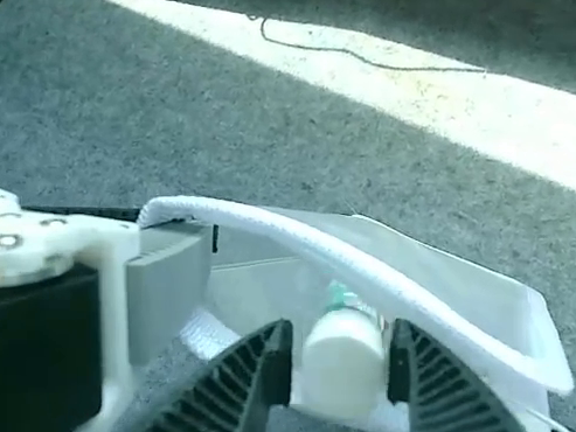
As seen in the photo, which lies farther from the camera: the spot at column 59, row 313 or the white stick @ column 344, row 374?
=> The white stick @ column 344, row 374, I'd say.
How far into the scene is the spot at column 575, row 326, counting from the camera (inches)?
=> Looks like 11.4 in.
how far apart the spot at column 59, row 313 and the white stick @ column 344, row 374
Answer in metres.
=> Roughly 0.063 m.
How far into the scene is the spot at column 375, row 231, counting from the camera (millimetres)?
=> 343 mm or so.
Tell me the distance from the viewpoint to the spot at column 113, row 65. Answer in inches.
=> Roughly 19.6 in.
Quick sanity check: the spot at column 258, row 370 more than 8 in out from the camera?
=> no
